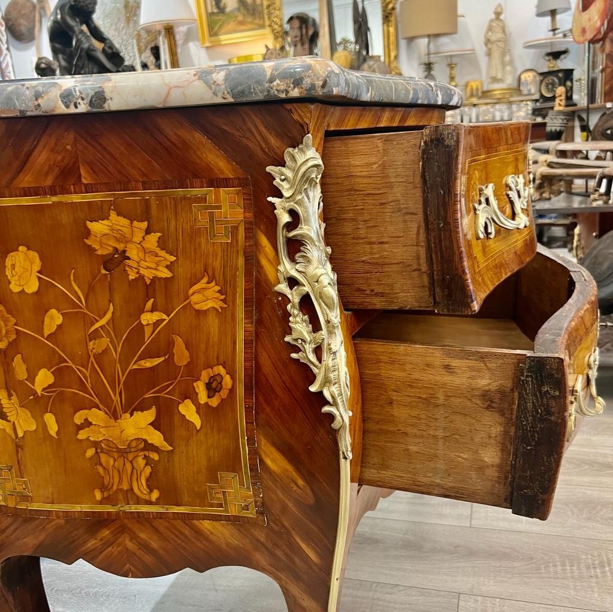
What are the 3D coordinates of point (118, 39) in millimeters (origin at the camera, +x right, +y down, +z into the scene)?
(-843, -1194, 2750)

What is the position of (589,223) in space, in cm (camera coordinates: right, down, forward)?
(87, -25, 188)

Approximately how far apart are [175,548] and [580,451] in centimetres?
108

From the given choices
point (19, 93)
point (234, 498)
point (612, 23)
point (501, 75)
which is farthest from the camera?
point (501, 75)

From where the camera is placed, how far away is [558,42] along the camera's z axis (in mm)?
3537

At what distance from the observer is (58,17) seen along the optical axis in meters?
1.17

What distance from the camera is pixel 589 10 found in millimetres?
2762

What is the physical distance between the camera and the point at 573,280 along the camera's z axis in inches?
36.1

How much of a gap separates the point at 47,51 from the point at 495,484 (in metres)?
3.39

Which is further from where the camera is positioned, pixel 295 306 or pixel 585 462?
pixel 585 462

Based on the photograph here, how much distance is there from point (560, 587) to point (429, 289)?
0.64m

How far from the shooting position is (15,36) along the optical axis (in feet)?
10.4

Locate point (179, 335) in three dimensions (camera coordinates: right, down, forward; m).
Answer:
(-0.12, 0.03, 0.58)

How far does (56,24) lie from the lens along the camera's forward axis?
1169 mm

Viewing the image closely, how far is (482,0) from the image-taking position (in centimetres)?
365

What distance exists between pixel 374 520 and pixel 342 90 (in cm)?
92

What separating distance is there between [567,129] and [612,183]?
6.40 feet

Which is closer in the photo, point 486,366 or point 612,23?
point 486,366

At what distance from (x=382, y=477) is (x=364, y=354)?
5.4 inches

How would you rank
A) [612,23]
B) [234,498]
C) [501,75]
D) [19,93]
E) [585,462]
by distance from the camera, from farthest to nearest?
[501,75]
[612,23]
[585,462]
[234,498]
[19,93]

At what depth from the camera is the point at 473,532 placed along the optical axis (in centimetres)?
113

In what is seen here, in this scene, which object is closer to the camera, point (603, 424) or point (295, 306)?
point (295, 306)

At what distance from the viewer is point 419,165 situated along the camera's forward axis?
1.86 feet
